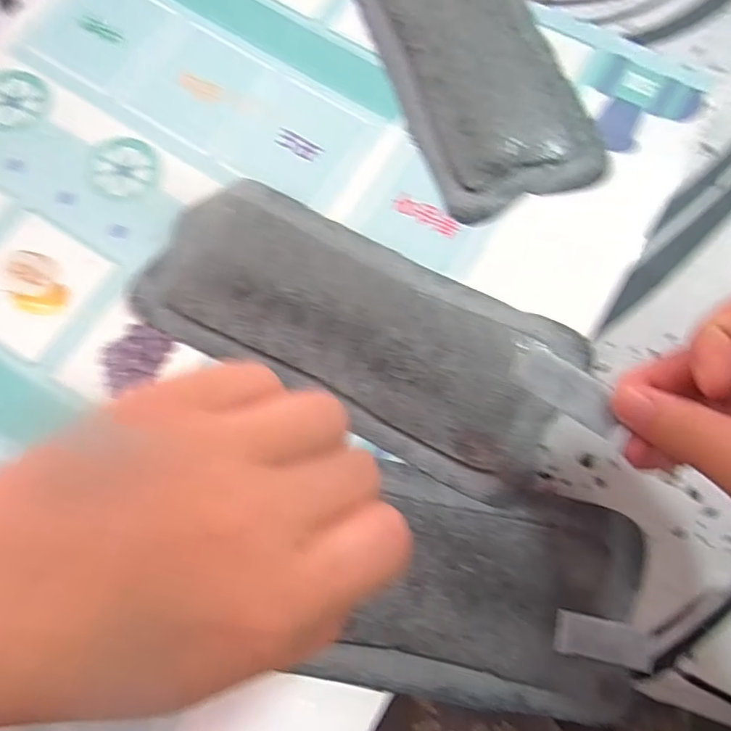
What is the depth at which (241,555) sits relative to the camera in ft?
0.415

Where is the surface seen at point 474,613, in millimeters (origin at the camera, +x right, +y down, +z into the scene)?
(49, 111, 235)

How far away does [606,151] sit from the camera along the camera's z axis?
29.7 cm

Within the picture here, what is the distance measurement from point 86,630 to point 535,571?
0.614ft

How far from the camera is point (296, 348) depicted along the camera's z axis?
269 mm

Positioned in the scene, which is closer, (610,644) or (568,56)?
(610,644)

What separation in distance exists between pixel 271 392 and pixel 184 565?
51mm

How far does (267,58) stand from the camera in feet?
1.044

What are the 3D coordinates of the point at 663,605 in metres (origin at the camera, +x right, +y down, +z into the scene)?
(0.143, 0.115, 0.251)

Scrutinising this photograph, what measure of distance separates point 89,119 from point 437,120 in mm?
202

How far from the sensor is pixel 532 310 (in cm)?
27.5

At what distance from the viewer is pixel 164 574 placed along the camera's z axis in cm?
12.4

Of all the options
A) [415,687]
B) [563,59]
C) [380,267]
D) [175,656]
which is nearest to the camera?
[175,656]

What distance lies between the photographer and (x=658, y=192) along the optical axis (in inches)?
11.30

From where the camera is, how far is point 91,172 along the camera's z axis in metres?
0.295

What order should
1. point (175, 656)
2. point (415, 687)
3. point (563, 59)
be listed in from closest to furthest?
point (175, 656) < point (415, 687) < point (563, 59)

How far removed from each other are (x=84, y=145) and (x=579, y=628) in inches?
14.28

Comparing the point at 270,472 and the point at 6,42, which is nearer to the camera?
the point at 270,472

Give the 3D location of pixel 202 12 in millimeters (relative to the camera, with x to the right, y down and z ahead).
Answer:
(-100, -218, 322)

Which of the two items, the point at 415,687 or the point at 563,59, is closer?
the point at 415,687

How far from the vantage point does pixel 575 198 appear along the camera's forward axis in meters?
0.291

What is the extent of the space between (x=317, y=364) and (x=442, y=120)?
0.528 ft

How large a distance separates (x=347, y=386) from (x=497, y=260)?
0.108 metres
